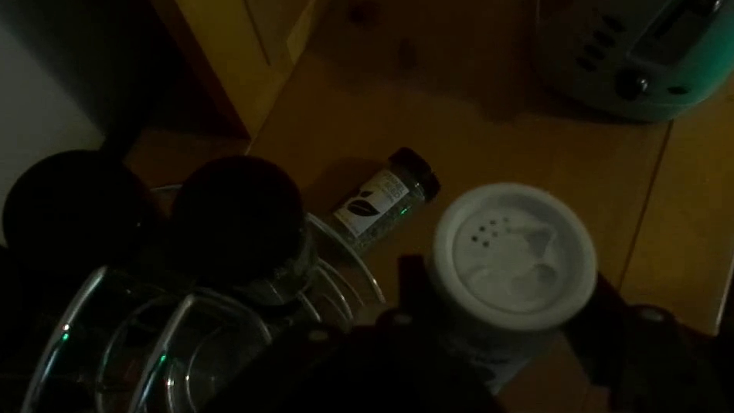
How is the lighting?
The scene is very dim, with much of it lost in shadow.
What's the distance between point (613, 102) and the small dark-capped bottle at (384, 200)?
20.1 cm.
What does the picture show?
A dim wooden surface with a white-topped shaker near the gripper, a small jar lying on its side, a wire rack holding dark-lidded jars, and part of a pale green appliance.
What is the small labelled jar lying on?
A wooden surface
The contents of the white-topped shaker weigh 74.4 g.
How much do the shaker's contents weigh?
74.4 g
